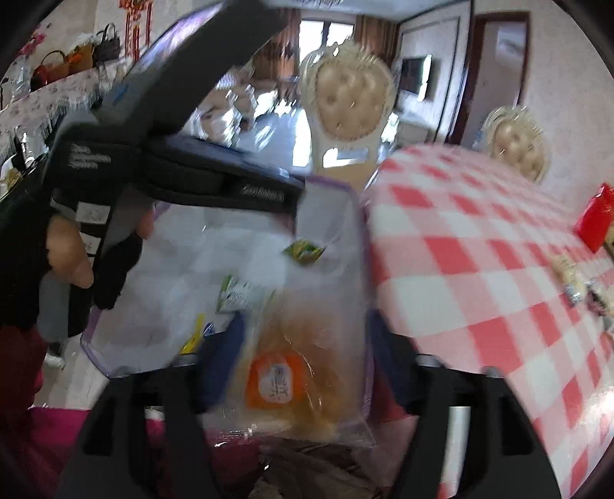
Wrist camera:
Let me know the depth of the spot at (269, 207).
~11.9 centimeters
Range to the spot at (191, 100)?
~7.2 centimeters
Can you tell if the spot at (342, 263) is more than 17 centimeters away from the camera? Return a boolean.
True
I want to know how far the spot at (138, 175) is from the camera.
~6.8 centimeters
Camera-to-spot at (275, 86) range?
~362.6 centimeters
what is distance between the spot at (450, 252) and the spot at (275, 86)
~472.3 centimeters
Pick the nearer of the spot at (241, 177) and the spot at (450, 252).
The spot at (241, 177)
